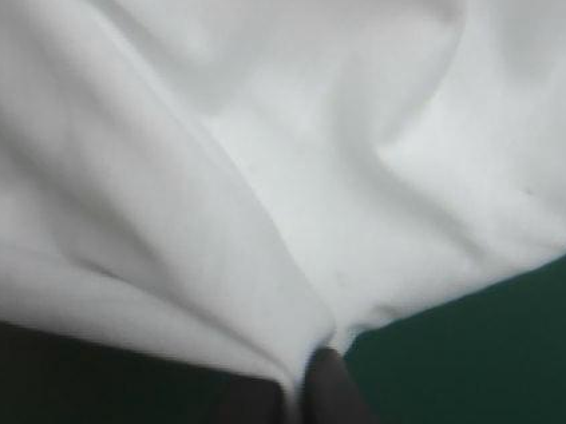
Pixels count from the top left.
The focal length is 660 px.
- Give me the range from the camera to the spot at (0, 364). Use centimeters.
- 16.6 centimeters
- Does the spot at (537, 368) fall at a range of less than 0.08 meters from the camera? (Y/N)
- N
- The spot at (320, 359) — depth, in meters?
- 0.109 meters
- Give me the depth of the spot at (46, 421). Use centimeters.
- 17.4 centimeters
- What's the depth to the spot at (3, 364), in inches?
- 6.5 inches
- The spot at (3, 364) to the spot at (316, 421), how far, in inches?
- 4.2 inches
